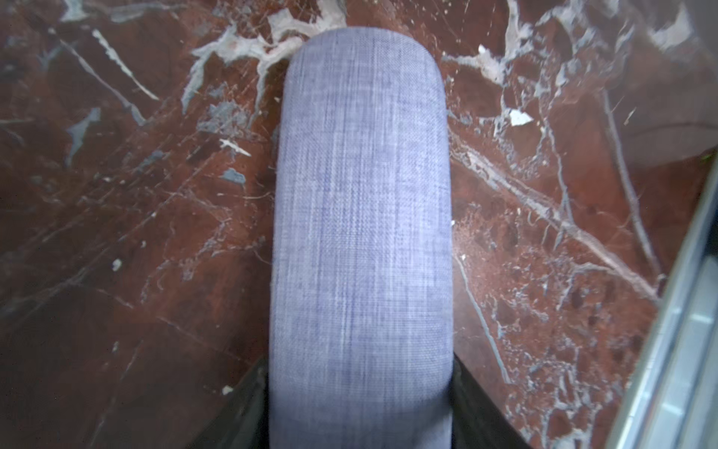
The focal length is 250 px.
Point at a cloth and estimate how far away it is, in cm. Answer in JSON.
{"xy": [362, 323], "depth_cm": 6.9}
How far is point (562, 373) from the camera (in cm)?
13.8
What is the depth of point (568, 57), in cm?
16.7
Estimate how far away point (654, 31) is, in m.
0.197
